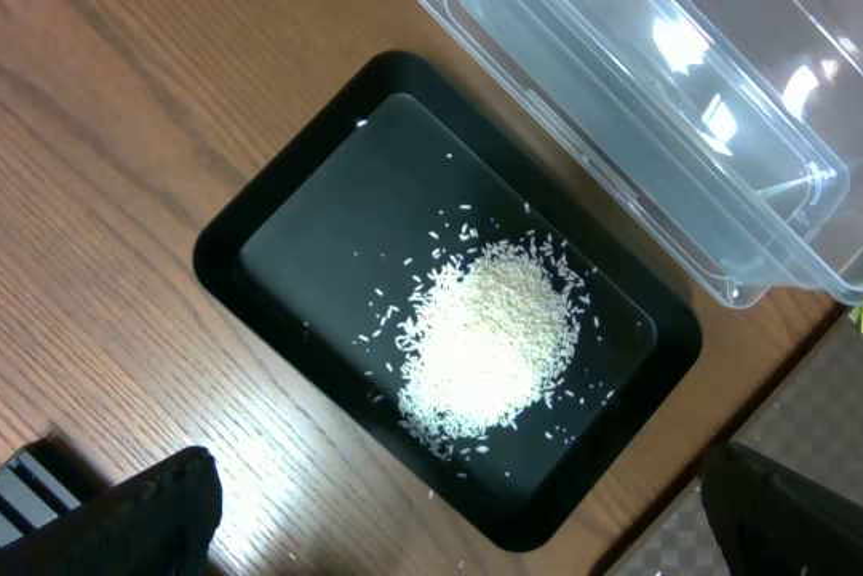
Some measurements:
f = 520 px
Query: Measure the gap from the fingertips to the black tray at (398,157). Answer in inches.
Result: approx. 11.2 inches
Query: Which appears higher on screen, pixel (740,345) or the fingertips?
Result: pixel (740,345)
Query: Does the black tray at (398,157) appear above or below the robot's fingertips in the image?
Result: above
